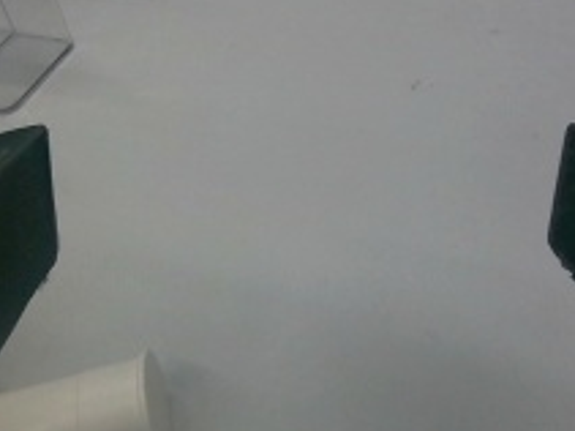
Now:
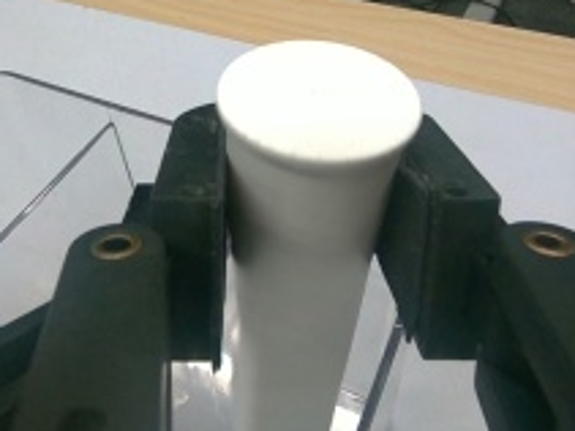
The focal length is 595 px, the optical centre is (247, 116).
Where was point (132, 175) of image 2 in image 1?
out of view
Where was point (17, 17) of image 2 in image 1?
out of view
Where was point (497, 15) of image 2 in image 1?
out of view
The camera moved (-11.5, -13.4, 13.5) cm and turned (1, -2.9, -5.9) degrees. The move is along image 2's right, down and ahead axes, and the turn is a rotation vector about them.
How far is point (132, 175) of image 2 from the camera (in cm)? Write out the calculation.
Same point in image 1: out of view, so can't triangulate
Estimated depth ~ 16.1 cm
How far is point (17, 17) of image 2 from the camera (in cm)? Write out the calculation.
Same point in image 1: out of view, so can't triangulate
Estimated depth ~ 39.0 cm
